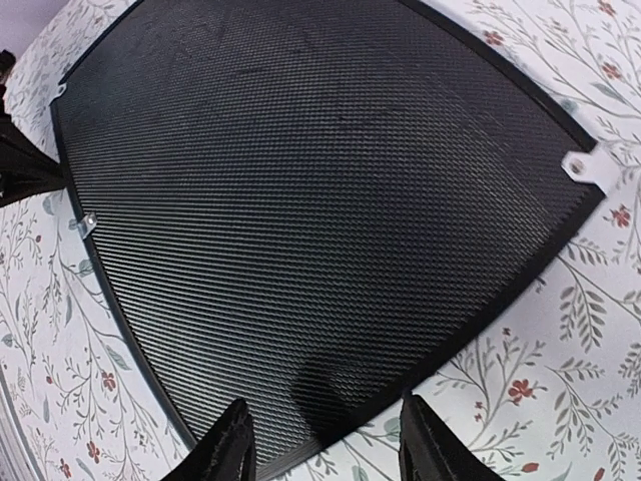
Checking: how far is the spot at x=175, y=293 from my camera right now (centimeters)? 12.2
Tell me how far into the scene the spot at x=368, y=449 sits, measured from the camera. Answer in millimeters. 155
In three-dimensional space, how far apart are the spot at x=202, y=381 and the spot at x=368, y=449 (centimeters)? 9.9
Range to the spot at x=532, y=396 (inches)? 5.5
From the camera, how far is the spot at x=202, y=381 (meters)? 0.112
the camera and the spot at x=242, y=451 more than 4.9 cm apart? yes
